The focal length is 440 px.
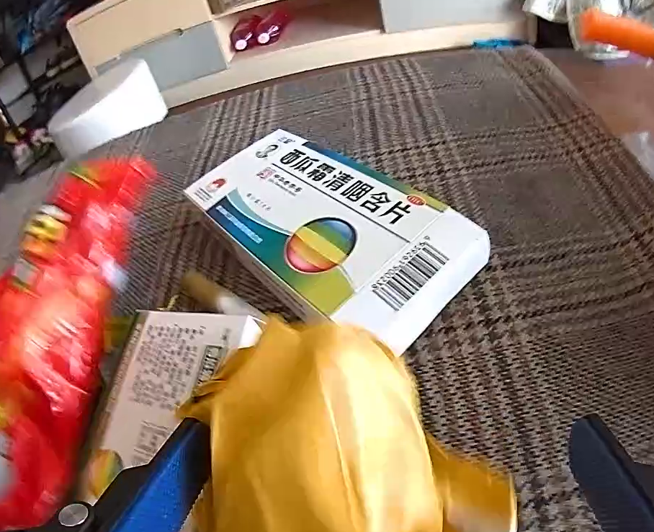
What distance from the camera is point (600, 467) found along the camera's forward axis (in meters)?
0.077

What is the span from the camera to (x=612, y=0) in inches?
36.42

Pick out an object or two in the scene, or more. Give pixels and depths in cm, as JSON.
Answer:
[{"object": "crumpled yellow wrapper", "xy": [343, 488], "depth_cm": 7.9}]

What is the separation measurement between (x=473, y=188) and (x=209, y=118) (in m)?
0.244

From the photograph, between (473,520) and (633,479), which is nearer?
(633,479)

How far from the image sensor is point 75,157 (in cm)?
40.9

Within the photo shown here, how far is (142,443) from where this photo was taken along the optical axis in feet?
0.461

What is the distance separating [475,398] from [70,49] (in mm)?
2027

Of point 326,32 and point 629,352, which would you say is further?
point 326,32

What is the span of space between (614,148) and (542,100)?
72 millimetres

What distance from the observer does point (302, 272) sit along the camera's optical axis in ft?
0.613

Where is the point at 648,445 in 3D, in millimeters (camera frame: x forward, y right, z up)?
(120, 115, -64)

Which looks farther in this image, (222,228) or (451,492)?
(222,228)

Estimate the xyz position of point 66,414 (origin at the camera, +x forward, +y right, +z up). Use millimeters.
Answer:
(158, -113, -59)

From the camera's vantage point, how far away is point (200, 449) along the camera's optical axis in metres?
0.103

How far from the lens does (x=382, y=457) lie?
0.085 metres

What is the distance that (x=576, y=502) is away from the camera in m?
0.117

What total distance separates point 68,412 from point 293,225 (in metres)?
0.133
